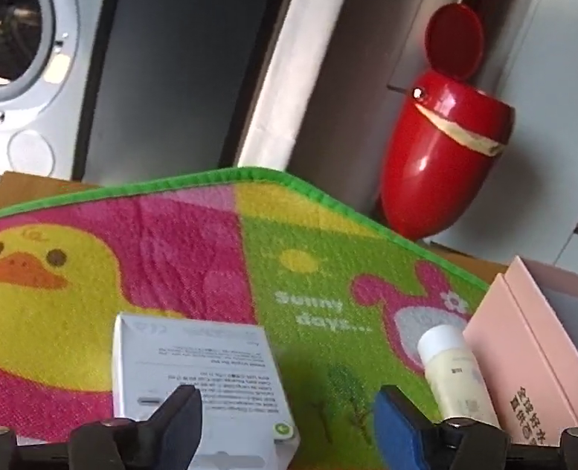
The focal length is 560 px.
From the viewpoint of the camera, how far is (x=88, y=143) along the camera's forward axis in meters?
1.222

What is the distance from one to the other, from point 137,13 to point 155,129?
264 millimetres

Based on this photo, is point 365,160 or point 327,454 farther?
point 365,160

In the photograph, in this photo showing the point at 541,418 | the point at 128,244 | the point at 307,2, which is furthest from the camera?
the point at 307,2

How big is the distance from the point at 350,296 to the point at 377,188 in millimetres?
1149

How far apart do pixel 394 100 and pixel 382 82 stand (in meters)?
0.056

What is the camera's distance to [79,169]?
125.0cm

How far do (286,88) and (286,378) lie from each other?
0.930 metres

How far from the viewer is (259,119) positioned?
116.0cm

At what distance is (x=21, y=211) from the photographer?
305 mm

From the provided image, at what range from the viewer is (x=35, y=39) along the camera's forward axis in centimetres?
119.0

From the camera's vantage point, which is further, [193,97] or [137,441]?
[193,97]

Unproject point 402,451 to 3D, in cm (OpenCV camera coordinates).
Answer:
(2.4, 4.5, 10.9)

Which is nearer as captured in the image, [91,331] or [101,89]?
[91,331]

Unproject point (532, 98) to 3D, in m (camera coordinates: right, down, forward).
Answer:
(0.706, -0.403, 1.483)

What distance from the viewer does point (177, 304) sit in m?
0.286

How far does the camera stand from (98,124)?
3.942 feet

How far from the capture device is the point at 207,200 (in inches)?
14.77

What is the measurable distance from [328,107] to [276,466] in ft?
4.016

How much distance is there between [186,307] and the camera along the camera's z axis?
285 millimetres

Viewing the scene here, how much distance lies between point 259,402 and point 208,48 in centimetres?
100.7

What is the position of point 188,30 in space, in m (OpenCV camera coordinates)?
(-0.205, -0.423, 1.081)

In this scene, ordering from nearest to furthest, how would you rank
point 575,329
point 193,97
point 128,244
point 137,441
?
1. point 137,441
2. point 128,244
3. point 575,329
4. point 193,97
